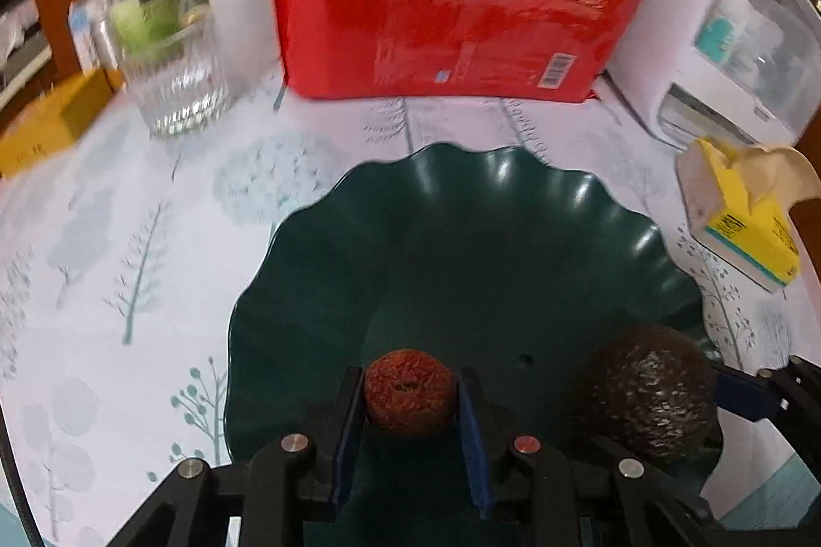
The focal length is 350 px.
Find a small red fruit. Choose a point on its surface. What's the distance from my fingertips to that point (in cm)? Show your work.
Where the fingertips would meet: at (404, 381), depth ≈ 13.1 cm
Small red fruit: at (410, 397), depth ≈ 10.2 cm
Ahead = object depth - fingertip depth = 10.2 - 13.1 = -2.9 cm
Right of the fingertips ≈ 0.2 cm
Down from the fingertips ≈ -0.3 cm
Distance = √(ahead² + right² + down²) = √((-2.9)² + 0.2² + (-0.3)²) = 2.9 cm
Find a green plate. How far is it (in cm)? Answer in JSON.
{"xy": [464, 245], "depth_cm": 17.3}
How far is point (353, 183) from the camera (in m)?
0.163
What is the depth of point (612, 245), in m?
0.174
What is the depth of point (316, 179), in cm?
19.6
